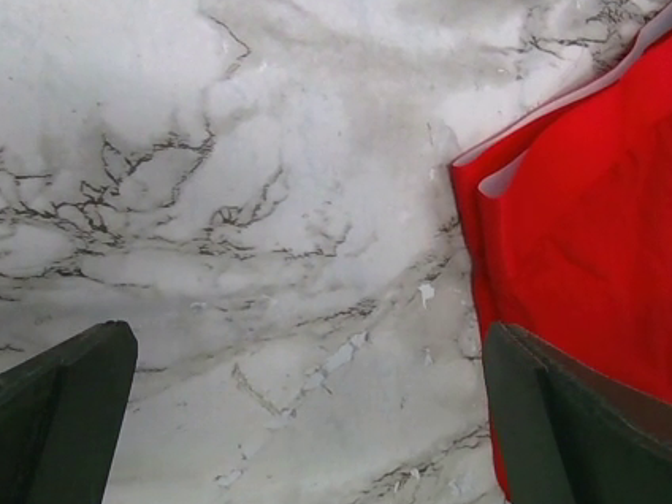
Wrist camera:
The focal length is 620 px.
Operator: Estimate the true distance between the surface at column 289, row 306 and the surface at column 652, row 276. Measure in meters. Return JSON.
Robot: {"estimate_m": 0.183}
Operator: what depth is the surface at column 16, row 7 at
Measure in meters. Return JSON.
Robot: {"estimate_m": 0.146}
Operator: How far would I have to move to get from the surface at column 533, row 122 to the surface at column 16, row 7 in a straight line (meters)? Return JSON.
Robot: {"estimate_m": 0.172}
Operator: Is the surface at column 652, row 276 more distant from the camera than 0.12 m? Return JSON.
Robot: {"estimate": true}
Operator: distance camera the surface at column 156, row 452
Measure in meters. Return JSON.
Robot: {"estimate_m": 0.189}
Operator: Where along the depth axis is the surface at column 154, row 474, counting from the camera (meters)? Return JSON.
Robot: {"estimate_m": 0.191}
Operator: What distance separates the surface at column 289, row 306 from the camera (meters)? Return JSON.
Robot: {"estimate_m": 0.203}
